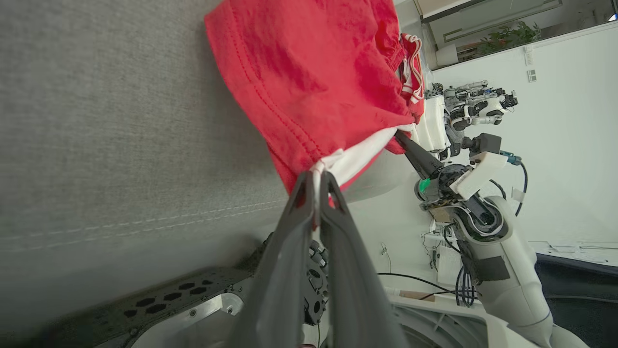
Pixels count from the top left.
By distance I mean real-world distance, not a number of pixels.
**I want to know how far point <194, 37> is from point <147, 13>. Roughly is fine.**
25mm

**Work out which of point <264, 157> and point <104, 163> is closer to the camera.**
point <104, 163>

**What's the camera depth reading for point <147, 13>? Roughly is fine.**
116mm

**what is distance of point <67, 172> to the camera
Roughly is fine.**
95mm

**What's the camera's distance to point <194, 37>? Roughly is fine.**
136mm

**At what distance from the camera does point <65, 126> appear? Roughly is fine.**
94mm

